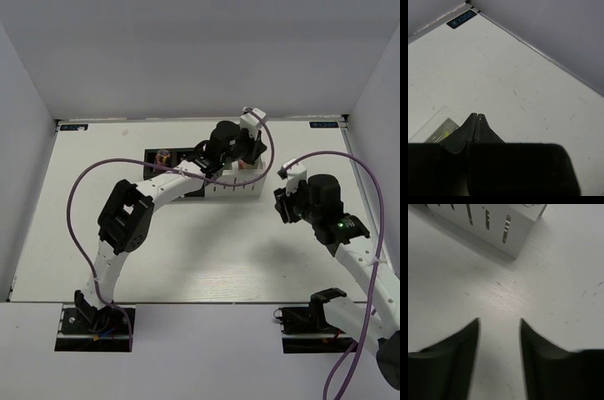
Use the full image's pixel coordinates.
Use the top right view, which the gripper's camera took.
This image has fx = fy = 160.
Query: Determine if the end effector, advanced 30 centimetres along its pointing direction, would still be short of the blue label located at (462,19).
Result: Yes
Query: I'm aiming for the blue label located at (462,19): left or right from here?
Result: Left
